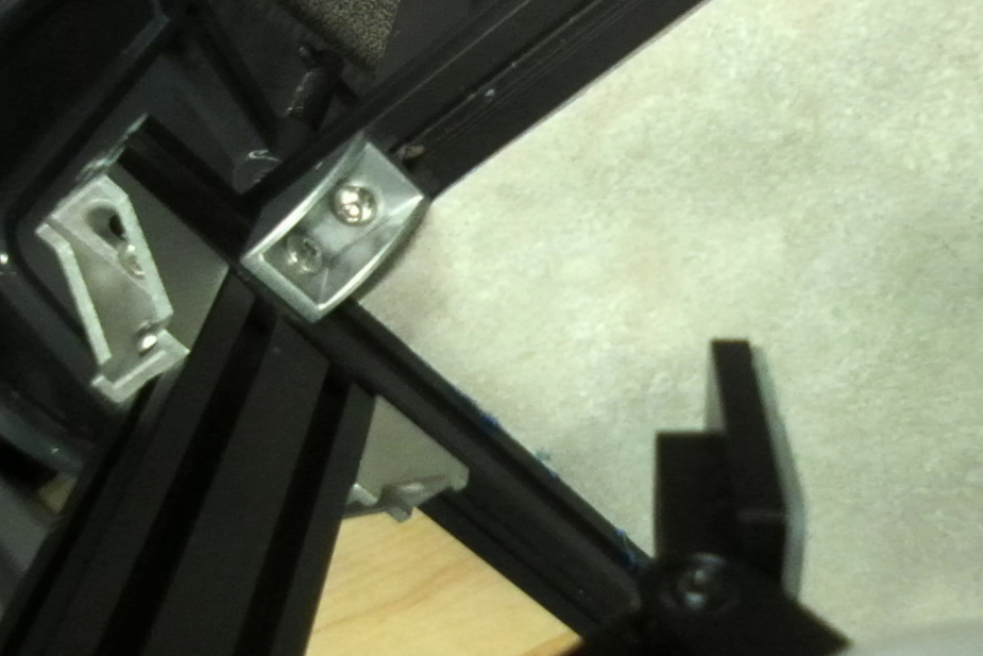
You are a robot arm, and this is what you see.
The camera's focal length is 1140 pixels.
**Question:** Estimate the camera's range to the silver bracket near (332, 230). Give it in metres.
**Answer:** 0.226 meters

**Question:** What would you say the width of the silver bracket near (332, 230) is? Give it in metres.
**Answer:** 0.020 meters

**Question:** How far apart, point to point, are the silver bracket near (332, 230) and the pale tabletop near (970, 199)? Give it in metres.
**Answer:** 0.129 meters

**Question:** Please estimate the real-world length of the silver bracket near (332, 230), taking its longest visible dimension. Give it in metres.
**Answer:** 0.034 meters

